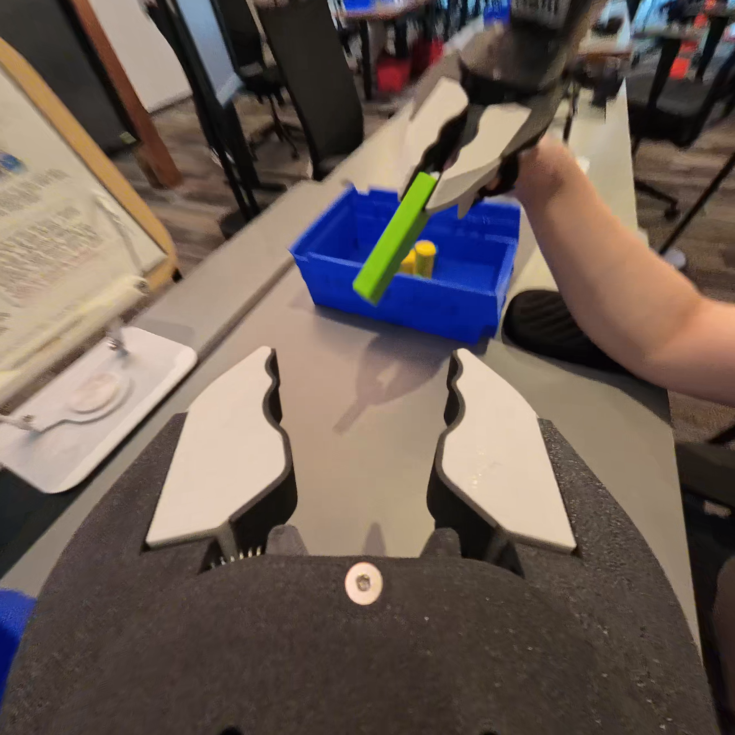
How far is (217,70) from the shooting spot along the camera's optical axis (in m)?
0.716

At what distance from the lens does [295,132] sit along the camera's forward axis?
120.33 inches

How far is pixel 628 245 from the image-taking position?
1.044ft

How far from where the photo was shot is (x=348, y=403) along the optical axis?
15.46 inches

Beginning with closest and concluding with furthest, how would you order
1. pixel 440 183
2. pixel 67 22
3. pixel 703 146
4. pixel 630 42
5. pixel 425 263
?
pixel 440 183 → pixel 425 263 → pixel 67 22 → pixel 630 42 → pixel 703 146

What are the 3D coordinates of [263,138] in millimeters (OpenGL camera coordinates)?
(-935, 2049, -2763)

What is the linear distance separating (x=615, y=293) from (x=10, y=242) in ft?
1.901

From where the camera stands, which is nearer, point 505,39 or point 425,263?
point 505,39

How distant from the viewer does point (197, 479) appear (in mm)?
69

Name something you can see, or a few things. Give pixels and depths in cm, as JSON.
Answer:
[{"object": "green block", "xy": [391, 242], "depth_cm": 21.0}, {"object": "white stand", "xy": [91, 401], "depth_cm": 40.0}, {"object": "blue bin", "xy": [397, 306], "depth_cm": 42.6}]

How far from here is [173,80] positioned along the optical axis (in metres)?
3.991

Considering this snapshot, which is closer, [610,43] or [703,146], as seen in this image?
[610,43]

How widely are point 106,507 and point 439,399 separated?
356 mm

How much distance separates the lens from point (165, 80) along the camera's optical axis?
3.884 m

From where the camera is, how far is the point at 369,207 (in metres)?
0.538

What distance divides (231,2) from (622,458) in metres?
3.384

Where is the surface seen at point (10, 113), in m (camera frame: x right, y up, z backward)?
(-0.303, 0.215, -0.261)

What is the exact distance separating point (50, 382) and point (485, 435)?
61.4 cm
